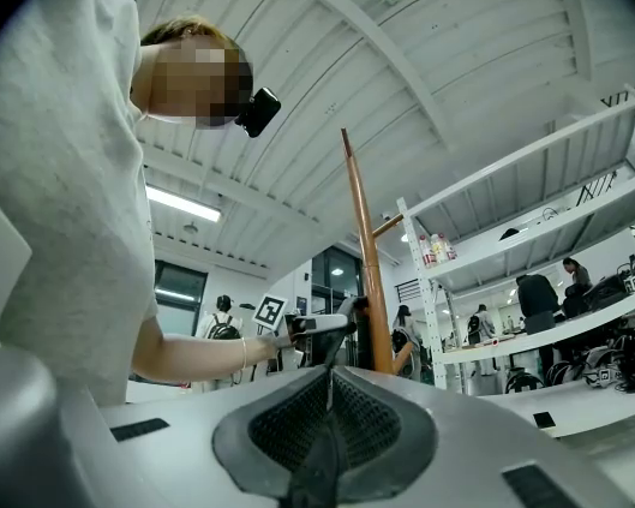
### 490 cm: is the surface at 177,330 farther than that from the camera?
no

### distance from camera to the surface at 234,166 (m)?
1.861 m

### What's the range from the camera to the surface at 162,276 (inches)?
113.0 in

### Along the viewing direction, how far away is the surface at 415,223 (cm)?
106.0 cm

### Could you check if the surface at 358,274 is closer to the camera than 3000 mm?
no

